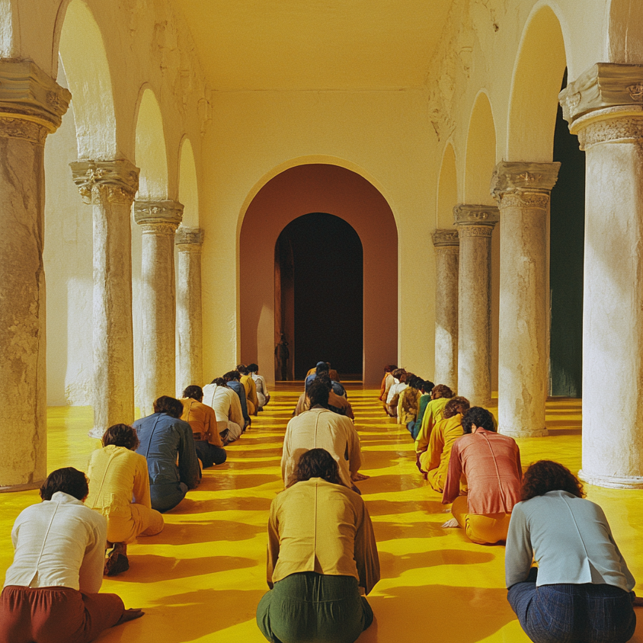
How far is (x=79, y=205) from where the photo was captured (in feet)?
53.9

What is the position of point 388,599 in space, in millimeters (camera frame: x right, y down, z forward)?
(378, 1558, 4196)

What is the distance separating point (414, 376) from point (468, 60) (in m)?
5.83

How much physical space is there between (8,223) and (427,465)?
14.8 feet

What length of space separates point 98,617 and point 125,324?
7151 mm

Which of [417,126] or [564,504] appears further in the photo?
[417,126]

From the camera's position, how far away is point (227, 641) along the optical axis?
11.8 feet

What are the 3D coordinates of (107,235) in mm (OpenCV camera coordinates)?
(-2926, -1168, 10297)

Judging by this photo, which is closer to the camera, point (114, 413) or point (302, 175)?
point (114, 413)

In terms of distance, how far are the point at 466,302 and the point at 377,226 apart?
8117 mm

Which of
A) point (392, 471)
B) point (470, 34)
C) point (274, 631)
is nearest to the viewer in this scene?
point (274, 631)

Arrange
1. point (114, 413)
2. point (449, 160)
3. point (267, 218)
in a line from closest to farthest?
point (114, 413), point (449, 160), point (267, 218)

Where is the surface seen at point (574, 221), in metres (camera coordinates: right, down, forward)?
(5.85, -2.31, 17.48)

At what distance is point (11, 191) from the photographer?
22.5 feet

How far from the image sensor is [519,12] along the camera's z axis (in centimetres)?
1014

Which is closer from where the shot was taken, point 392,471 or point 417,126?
point 392,471

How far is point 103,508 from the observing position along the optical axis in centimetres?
481

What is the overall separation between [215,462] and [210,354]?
9.55 metres

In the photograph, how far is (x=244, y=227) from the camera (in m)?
22.0

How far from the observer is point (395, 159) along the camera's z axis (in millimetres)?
18047

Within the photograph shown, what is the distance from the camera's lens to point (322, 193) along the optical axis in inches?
873

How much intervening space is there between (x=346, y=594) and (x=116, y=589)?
1.73 metres

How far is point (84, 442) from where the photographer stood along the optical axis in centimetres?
1054
